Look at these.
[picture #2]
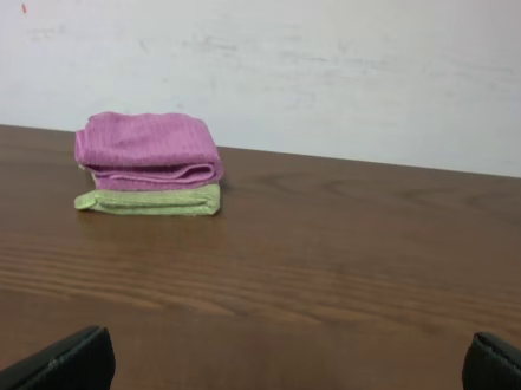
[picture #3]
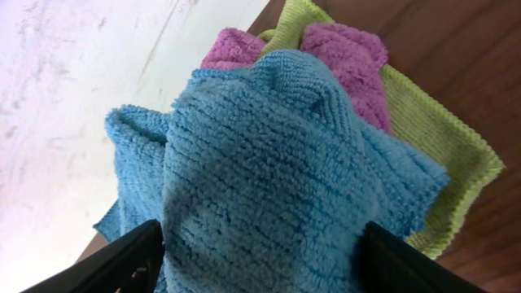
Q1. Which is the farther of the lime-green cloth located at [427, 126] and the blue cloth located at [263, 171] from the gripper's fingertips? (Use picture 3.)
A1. The lime-green cloth

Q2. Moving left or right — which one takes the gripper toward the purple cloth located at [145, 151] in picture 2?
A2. Left

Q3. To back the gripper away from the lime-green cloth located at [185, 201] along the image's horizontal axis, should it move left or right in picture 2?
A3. Right

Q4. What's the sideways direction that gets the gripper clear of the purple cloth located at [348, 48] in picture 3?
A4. Left

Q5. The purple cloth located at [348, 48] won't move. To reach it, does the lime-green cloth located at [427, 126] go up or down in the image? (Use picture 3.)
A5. Up

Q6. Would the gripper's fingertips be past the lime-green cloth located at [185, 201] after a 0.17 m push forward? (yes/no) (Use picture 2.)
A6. No

